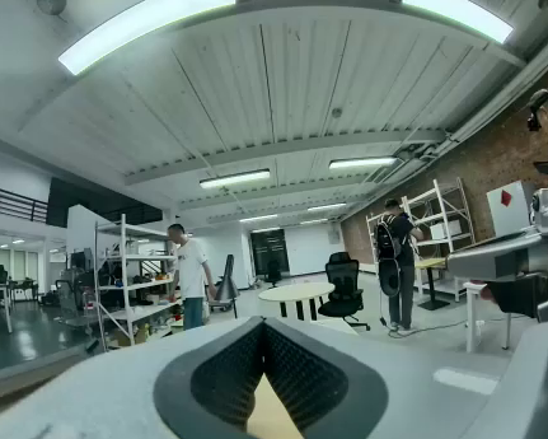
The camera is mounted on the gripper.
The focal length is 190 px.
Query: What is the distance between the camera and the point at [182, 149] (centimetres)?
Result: I'd say 246.5 cm.
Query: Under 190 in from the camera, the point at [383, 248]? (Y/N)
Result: Y
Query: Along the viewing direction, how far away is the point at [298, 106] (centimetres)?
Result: About 203.1 cm from the camera.
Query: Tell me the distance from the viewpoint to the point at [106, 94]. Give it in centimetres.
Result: About 124.5 cm from the camera.
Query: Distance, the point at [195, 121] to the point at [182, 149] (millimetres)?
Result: The distance is about 623 mm.
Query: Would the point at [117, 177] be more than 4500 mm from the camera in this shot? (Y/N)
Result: N
